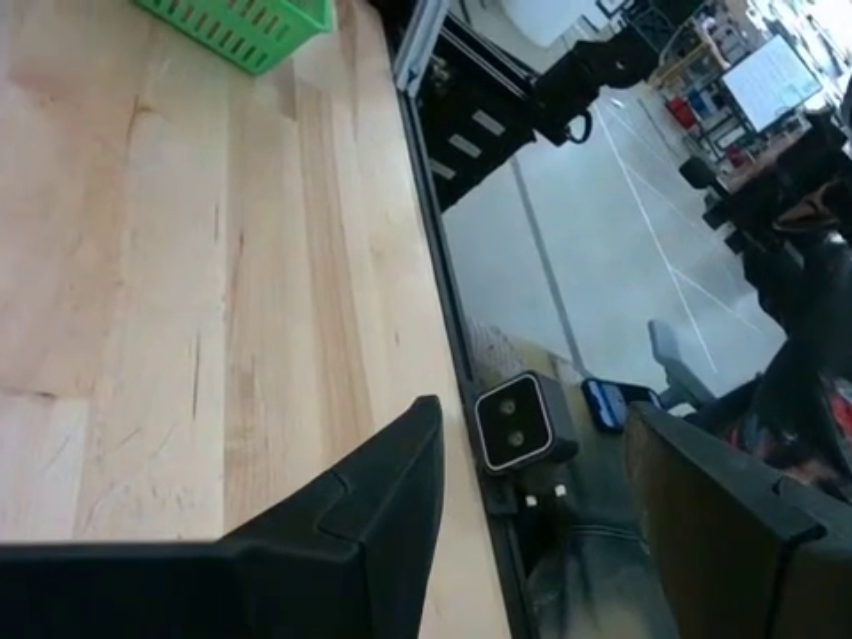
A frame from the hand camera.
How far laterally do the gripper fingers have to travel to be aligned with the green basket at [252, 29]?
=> 6 inches left.
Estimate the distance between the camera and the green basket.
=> 13 inches.
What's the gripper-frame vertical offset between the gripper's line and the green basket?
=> 4 inches up.
